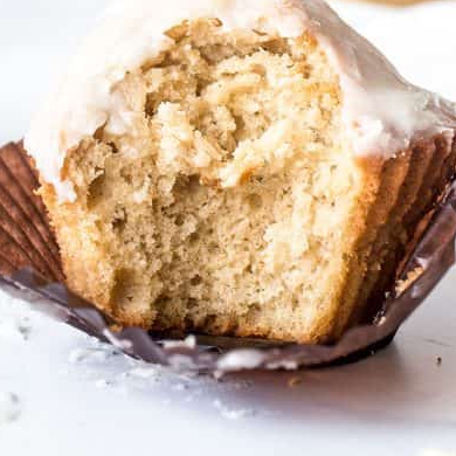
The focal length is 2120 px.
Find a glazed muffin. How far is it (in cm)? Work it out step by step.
Pixel: (236, 163)
Edge pixels: (25, 144), (446, 180)
Apparent size = sqrt((446 - 25)^2 + (180 - 144)^2) = 423 px
Actual size ≈ 7.2 cm
Distance from the camera = focal length * actual size / apparent size = 2120 * 7.2 / 423 = 36.1 cm
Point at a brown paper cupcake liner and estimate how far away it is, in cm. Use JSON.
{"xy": [36, 270], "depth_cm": 37.2}
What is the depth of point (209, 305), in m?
0.37
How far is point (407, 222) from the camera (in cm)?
36.5
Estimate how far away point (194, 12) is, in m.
0.36
